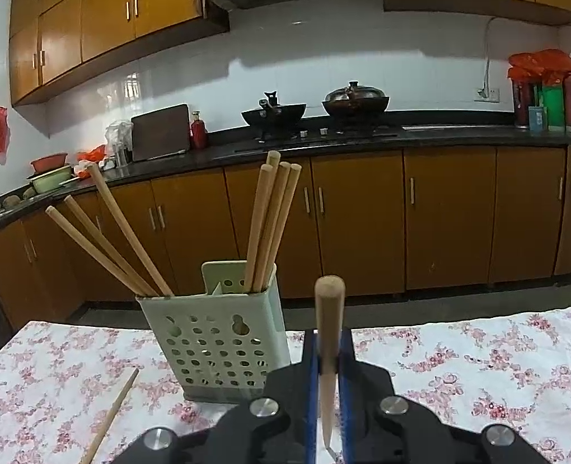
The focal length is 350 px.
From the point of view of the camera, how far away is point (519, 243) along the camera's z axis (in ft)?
4.395

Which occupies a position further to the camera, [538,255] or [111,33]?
[111,33]

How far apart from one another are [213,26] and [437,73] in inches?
49.68

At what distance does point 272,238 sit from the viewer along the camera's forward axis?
0.806 feet

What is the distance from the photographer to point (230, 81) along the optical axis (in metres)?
1.885

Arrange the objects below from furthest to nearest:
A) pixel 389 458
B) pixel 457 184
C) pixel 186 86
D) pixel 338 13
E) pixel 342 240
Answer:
pixel 186 86 → pixel 338 13 → pixel 342 240 → pixel 457 184 → pixel 389 458

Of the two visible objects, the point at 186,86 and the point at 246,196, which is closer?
the point at 246,196

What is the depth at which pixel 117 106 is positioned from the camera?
6.744 feet

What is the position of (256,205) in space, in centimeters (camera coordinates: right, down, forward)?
(-1.9, -1.7, 22.6)

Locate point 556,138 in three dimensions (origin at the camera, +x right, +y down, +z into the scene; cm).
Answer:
(120.0, -45.7, 116.0)

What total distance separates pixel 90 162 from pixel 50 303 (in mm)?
971

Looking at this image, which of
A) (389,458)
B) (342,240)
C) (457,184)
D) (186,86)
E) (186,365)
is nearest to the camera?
(389,458)

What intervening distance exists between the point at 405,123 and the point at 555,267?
1.133 m

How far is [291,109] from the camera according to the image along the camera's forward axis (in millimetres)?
1532

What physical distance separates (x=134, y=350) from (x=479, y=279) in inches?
59.62

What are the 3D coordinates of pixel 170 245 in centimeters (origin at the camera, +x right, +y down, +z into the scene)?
(-57.4, 6.3, 164.9)

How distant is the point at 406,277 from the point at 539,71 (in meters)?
1.349

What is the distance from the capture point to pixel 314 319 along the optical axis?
5.087 feet

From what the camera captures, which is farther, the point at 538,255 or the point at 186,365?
the point at 538,255

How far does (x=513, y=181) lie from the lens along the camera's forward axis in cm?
125.3

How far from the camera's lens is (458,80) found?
1639 millimetres

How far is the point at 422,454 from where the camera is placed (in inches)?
2.21

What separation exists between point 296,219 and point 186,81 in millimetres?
1191
